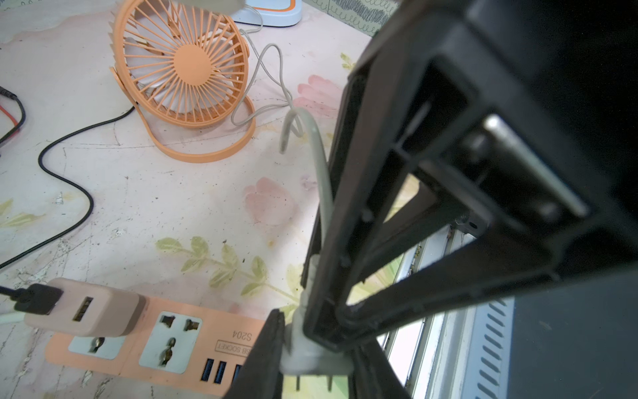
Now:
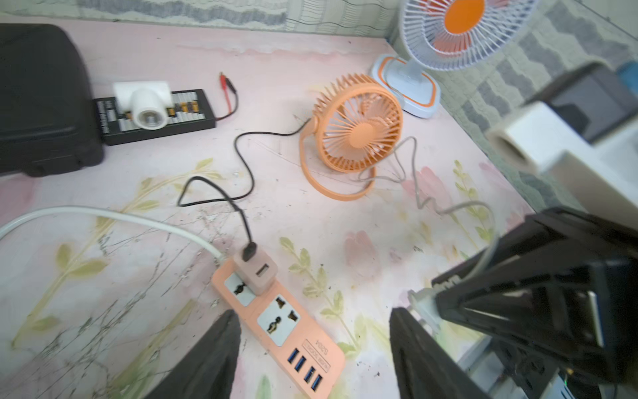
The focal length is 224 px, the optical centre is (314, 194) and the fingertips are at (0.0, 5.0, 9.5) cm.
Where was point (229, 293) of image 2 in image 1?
[82, 357]
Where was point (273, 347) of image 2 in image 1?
[174, 379]
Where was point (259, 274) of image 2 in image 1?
[79, 317]
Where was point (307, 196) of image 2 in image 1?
[176, 175]
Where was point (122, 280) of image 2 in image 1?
out of view
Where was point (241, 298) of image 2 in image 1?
[104, 351]
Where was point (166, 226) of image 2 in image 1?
out of view
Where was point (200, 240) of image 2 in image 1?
[19, 315]
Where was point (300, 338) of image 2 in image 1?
[210, 343]
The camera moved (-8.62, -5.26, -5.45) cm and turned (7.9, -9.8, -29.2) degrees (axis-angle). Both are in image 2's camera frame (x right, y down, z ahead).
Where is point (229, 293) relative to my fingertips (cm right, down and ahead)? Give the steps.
Match in image 1: (82, 357)
Lens distortion: small
With the camera's turn undone = (82, 357) rotated by (-7.9, 9.8, 29.2) degrees = (89, 257)
Disparity in x = 89 - 229 = -140 px
Pixels from centre = 89 - 314 = -225 px
Depth = (focal length * move right - pixels from centre * move ahead) / disparity = (224 * (-8.62) - (-225) * (-5.45)) / (-140) = (-1930.88 - 1226.25) / (-140) = -3157.13 / (-140) = 22.6 cm
Right of the camera ≈ -8.6 cm
Down from the camera ≈ 9.4 cm
From the fingertips = (right, down, depth) - fingertips = (-8.6, 9.4, 22.6) - (0.0, 5.0, 9.5) = (-8.6, 4.4, 13.1) cm
Is that point where the fingertips would close? no
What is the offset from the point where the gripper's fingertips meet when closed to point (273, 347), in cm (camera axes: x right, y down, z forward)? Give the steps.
Match in image 1: (174, 379)
Lens distortion: small
With the camera's turn undone = (174, 379) rotated by (-7.9, 9.8, 29.2) degrees = (135, 323)
Disparity in x = 135 - 273 = -138 px
Pixels from centre = 135 - 314 = -179 px
Depth = (focal length * move right - pixels from centre * move ahead) / disparity = (224 * (-8.62) - (-179) * (-5.45)) / (-138) = (-1930.88 - 975.55) / (-138) = -2906.43 / (-138) = 21.1 cm
Right of the camera ≈ -3.9 cm
Down from the camera ≈ 13.5 cm
From the fingertips = (right, down, depth) - fingertips = (-3.9, 13.5, 21.1) - (0.0, 5.0, 9.5) = (-3.9, 8.5, 11.6) cm
Is that point where the fingertips would close? no
